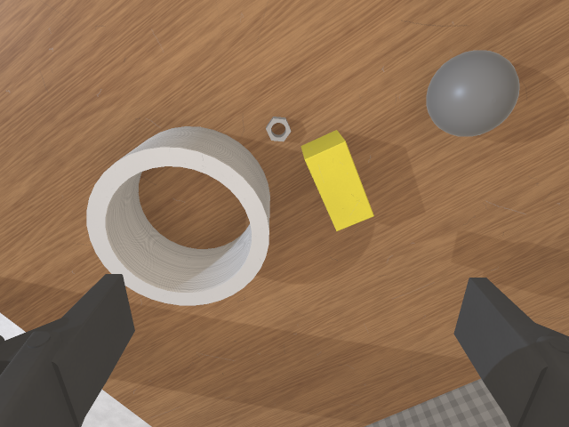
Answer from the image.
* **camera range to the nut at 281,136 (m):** 0.203
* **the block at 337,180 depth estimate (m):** 0.190
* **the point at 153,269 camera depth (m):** 0.205
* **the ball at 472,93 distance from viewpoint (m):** 0.162
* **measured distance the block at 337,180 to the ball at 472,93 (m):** 0.076
